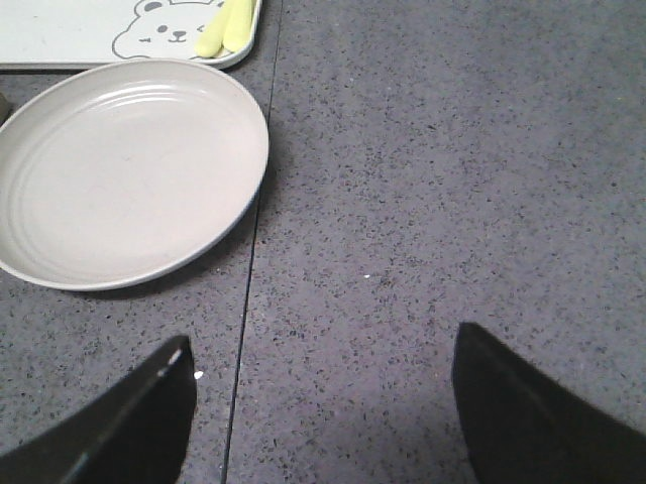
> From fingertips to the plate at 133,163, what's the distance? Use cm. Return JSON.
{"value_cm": 29}
